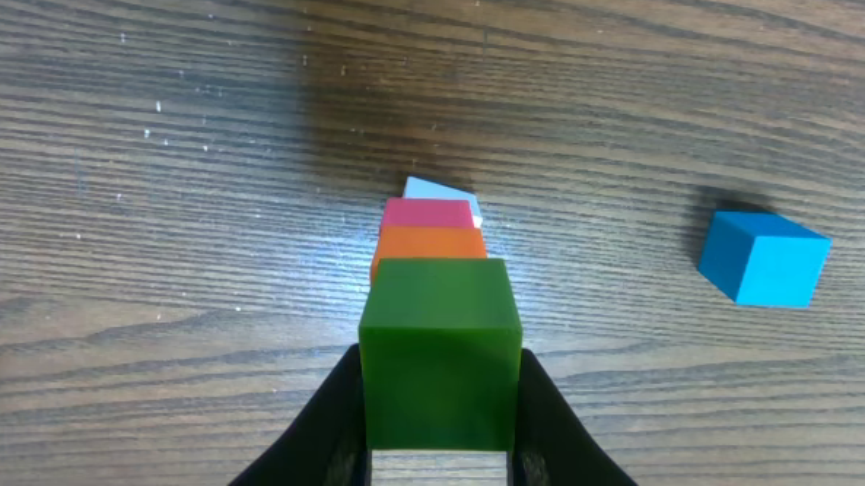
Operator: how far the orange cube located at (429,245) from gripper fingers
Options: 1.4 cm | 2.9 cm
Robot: 2.9 cm
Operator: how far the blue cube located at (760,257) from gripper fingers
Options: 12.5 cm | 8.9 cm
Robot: 12.5 cm
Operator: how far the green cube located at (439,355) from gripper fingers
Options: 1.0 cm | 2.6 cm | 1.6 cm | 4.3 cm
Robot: 2.6 cm
